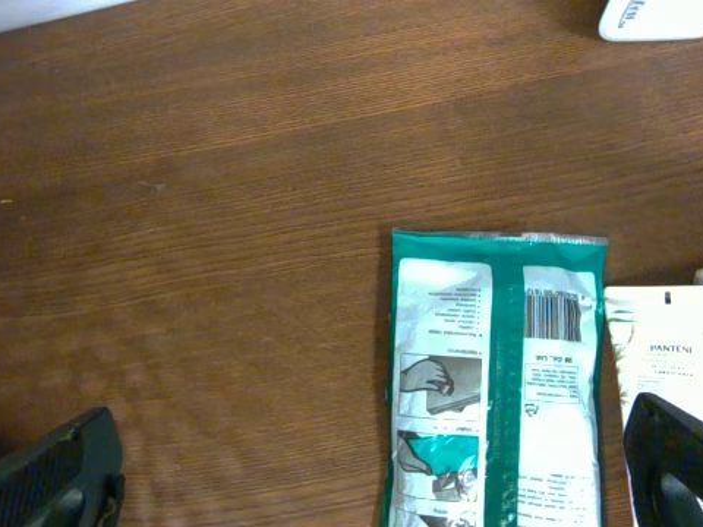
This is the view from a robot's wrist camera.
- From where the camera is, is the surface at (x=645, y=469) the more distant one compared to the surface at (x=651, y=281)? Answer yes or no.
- No.
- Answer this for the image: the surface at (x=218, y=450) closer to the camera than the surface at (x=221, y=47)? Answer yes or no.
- Yes.
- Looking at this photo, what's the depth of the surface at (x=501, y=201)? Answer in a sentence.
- Looking through the camera, the surface at (x=501, y=201) is about 33.5 cm away.
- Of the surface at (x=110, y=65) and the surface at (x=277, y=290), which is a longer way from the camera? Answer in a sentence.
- Of the surface at (x=110, y=65) and the surface at (x=277, y=290), the one with the larger depth is the surface at (x=110, y=65).
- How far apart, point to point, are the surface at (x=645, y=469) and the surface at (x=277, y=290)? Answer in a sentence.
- The estimated distance from the surface at (x=277, y=290) to the surface at (x=645, y=469) is 28.3 cm.
